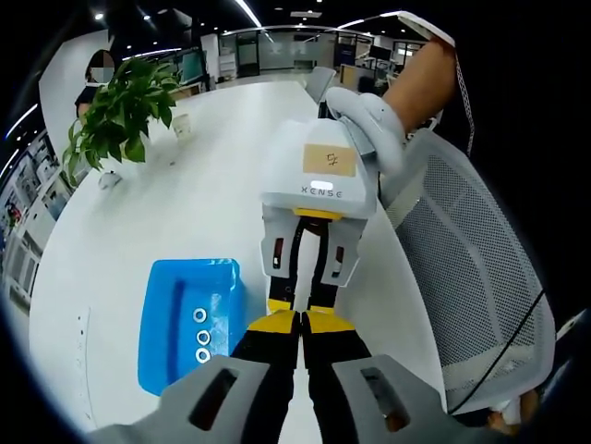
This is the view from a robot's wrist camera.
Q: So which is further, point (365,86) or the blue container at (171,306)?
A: point (365,86)
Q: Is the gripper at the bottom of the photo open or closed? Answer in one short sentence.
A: The gripper looks closed, with its yellow-tipped fingers together.
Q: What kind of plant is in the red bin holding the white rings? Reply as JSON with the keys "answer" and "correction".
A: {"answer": null, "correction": "The bin holding the white rings is blue, not red, and there is no plant in it."}
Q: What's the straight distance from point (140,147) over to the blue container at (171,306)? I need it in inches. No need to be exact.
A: 15 inches
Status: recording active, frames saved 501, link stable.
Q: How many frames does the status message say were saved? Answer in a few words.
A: 501 frames
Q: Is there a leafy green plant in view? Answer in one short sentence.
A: Yes, there is a leafy green plant on the left.
